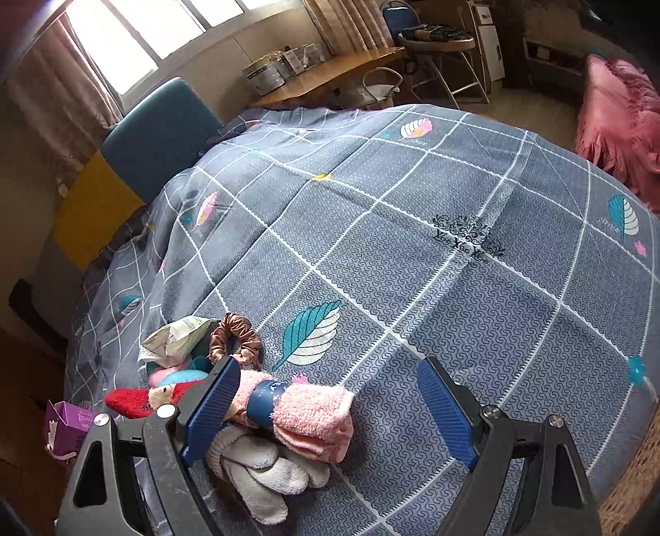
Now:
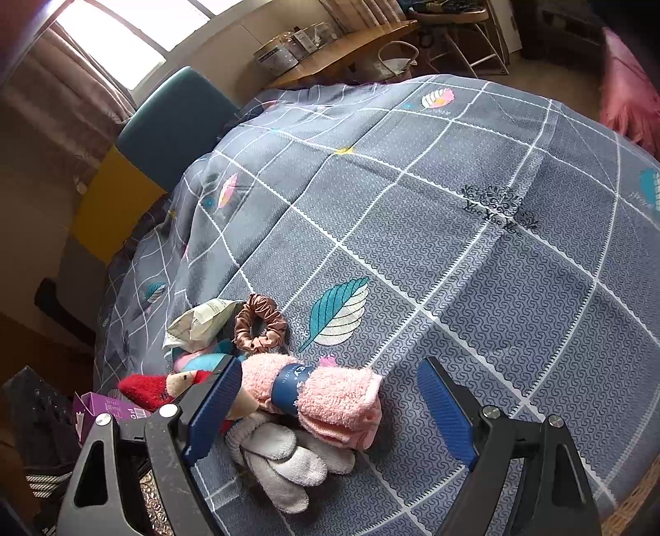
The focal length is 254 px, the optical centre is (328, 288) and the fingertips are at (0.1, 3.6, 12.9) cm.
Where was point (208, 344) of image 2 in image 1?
[183, 361]
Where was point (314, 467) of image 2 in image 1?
[296, 476]
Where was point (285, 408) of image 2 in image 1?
[260, 421]
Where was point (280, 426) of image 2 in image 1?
[258, 438]
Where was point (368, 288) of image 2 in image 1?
[339, 311]
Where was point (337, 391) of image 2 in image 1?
[311, 404]
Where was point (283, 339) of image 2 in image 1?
[257, 358]
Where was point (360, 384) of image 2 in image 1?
[333, 398]
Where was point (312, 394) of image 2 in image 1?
[287, 407]
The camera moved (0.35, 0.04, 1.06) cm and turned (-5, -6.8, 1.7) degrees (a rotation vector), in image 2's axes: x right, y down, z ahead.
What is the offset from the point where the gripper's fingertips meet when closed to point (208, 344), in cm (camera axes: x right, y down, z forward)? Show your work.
In image 1: (183, 361)
Lens distortion: too large to triangulate
Estimated depth ≈ 25.6 cm
Right of the camera ≈ -13.4 cm
Down from the camera ≈ 6.3 cm
From the fingertips = (right, down, depth) - fingertips = (-13.4, 6.3, 25.6) - (0.1, 3.6, 12.9) = (-13.5, 2.7, 12.7) cm
Is that point where the fingertips would close? no
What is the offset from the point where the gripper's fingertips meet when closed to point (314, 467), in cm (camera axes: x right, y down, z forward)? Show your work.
In image 1: (296, 476)
Lens distortion: too large to triangulate
Estimated depth ≈ 14.7 cm
Right of the camera ≈ -1.0 cm
Down from the camera ≈ 12.7 cm
From the fingertips = (right, down, depth) - fingertips = (-1.0, 12.7, 14.7) - (0.1, 3.6, 12.9) = (-1.1, 9.1, 1.8) cm
Is that point where the fingertips would close? no
